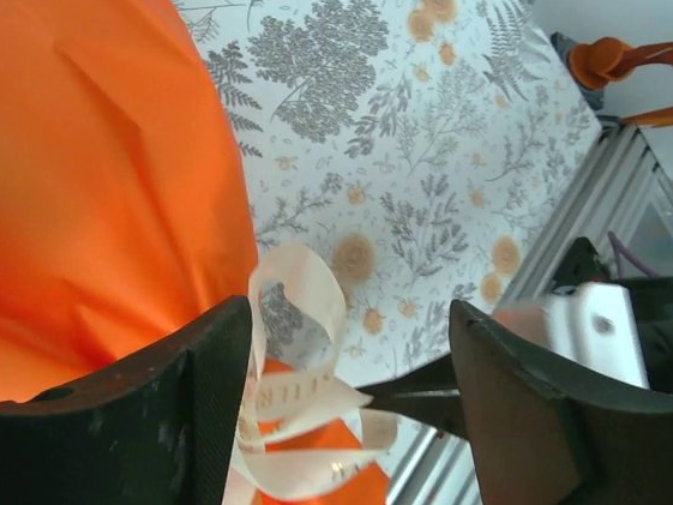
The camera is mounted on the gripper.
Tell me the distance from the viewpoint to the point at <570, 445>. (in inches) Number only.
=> 2.6
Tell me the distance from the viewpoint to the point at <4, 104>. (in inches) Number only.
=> 8.9
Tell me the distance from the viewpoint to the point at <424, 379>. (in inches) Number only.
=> 9.8
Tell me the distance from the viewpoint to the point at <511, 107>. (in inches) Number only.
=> 19.8
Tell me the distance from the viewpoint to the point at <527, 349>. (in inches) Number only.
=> 3.9
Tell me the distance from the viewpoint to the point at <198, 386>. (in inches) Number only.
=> 3.9
